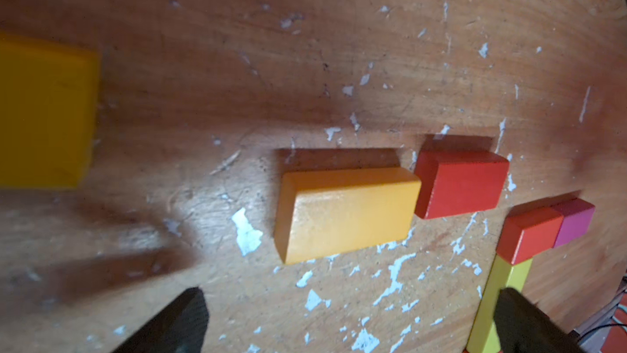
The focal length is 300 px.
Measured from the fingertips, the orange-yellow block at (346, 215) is 2.8 cm away.
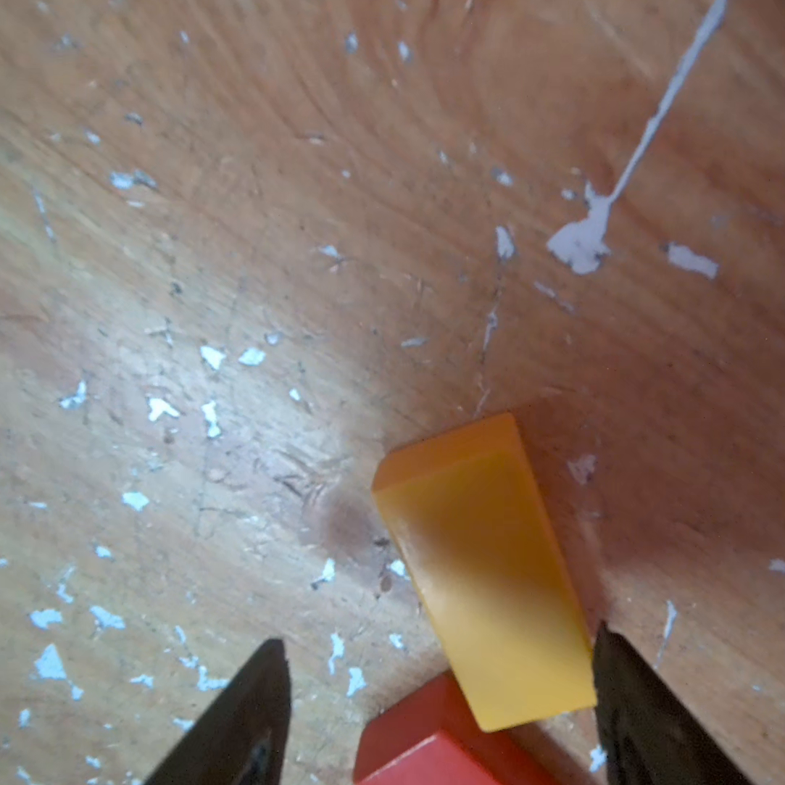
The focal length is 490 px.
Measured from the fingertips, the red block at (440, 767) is 3.5 cm away.
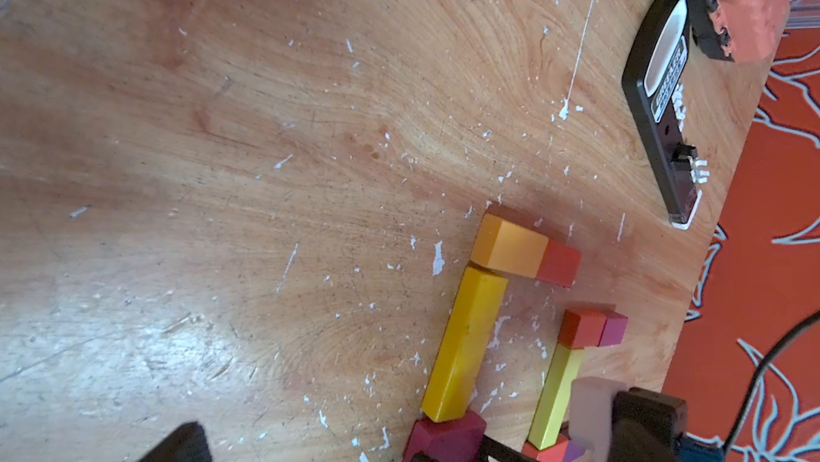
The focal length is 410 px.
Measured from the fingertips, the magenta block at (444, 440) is 18.8 cm away.
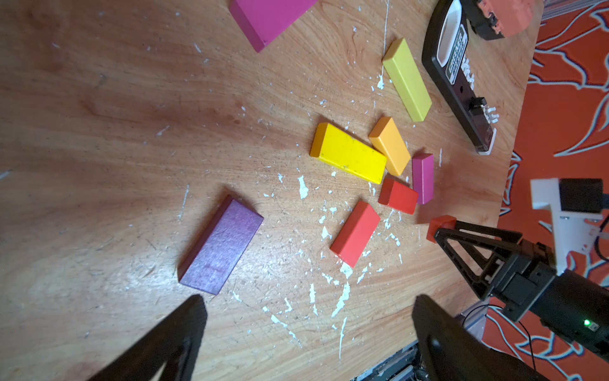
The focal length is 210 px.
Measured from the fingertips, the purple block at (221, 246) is 7.7 cm away.
